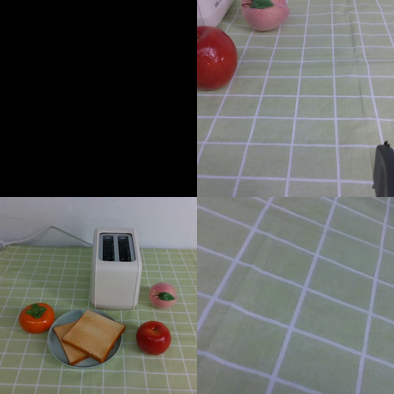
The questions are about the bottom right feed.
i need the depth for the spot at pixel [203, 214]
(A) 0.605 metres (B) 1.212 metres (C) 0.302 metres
(C)
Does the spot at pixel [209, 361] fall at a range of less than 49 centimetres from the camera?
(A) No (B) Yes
(B)
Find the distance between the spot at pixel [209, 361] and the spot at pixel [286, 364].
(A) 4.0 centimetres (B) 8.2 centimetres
(A)
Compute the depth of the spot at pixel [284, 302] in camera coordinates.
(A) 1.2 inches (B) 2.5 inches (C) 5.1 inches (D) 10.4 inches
(D)
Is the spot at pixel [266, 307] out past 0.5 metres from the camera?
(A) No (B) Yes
(A)
